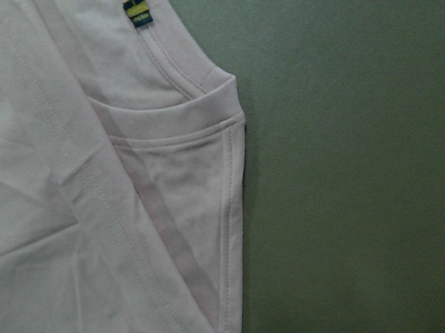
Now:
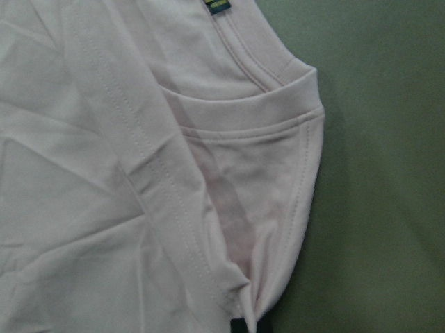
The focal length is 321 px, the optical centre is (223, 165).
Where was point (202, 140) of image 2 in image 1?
[133, 149]
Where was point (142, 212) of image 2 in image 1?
[77, 221]
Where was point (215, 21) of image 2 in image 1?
[139, 34]
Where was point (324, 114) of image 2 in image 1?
[244, 119]
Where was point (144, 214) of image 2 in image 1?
[79, 223]
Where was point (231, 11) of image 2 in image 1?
[154, 24]
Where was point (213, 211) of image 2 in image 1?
[146, 216]
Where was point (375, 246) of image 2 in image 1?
[298, 242]
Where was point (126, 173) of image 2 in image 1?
[59, 184]
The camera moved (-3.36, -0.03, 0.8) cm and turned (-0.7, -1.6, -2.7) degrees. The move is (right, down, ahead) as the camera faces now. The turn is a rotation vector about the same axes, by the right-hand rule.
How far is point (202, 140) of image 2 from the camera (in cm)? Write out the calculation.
Same point in image 1: (133, 149)
Lens distortion: small
Without the rotation = (133, 149) rotated by (0.7, 1.6, 2.7) degrees = (143, 141)
Shift in x = 143 - 202 = -59 px
Pixels from centre = 143 - 223 = -80 px
Depth = (focal length * move right - pixels from centre * move ahead) / shift = (321 * (-3.36) - (-80) * 0.8) / (-59) = (-1078.56 - (-64)) / (-59) = -1014.56 / (-59) = 17.2 cm
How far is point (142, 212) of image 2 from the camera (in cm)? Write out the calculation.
Same point in image 1: (77, 221)
Lens distortion: small
Without the rotation = (77, 221) rotated by (0.7, 1.6, 2.7) degrees = (86, 210)
Shift in x = 86 - 142 = -56 px
Pixels from centre = 86 - 223 = -137 px
Depth = (focal length * move right - pixels from centre * move ahead) / shift = (321 * (-3.36) - (-137) * 0.8) / (-56) = (-1078.56 - (-109.6)) / (-56) = -968.96 / (-56) = 17.3 cm
